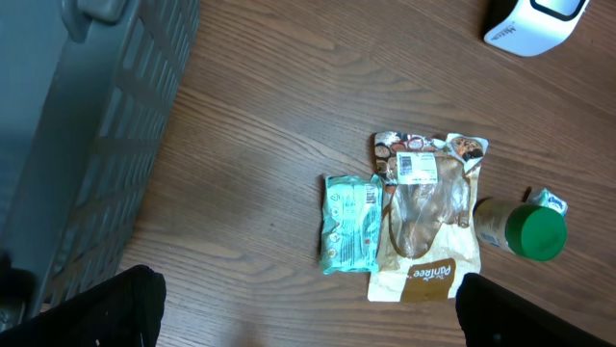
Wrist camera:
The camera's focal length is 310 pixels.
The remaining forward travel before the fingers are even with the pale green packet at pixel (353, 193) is 0.26 m.
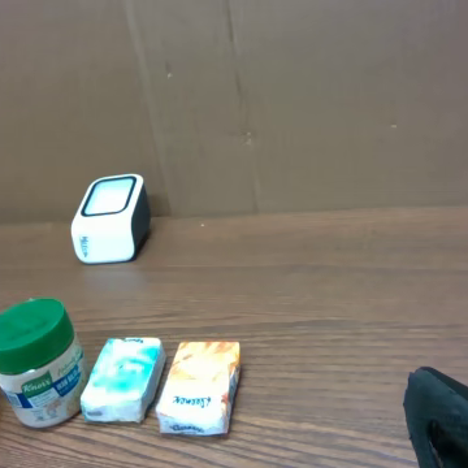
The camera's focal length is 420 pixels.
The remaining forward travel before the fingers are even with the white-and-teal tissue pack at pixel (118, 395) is 0.17 m.
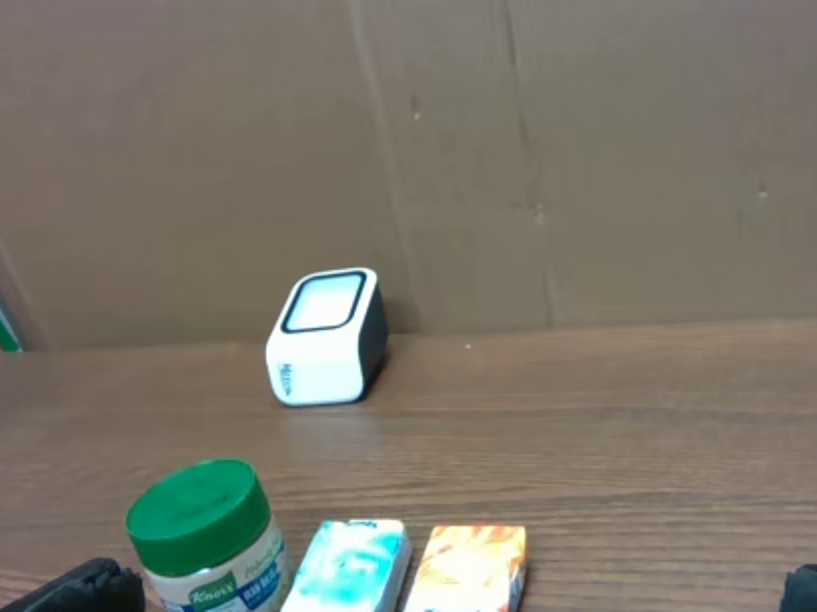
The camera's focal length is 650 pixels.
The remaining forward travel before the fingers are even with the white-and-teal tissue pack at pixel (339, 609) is 0.17 m.
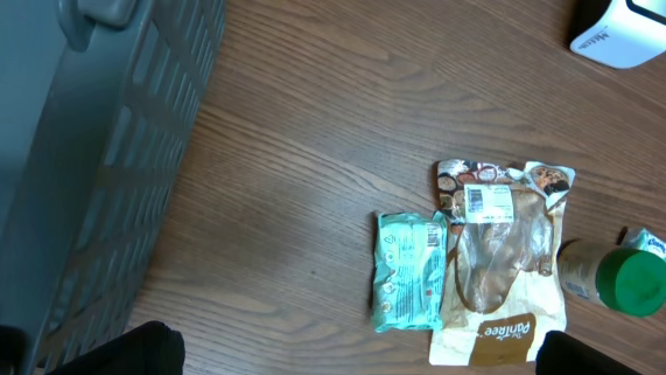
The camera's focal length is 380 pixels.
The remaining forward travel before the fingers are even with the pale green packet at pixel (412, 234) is 0.26 m.
